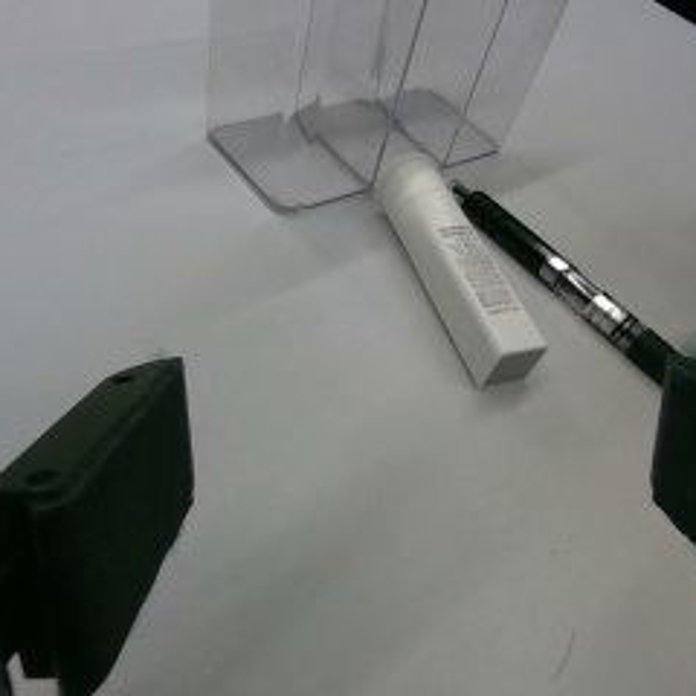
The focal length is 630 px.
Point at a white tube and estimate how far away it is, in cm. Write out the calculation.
Pixel: (494, 337)
Edge pixels: (426, 286), (488, 253)
Span in the image = sqrt((488 - 426)^2 + (286 - 253)^2) = 70 px
Actual span ≈ 2.3 cm
Distance from the camera = focal length * actual span / span in the image = 630 * 2.3 / 70 = 20.7 cm
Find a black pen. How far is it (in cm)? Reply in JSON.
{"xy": [642, 343], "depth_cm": 22.0}
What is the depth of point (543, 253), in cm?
24.0
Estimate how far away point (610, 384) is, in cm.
21.6
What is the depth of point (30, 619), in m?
0.07
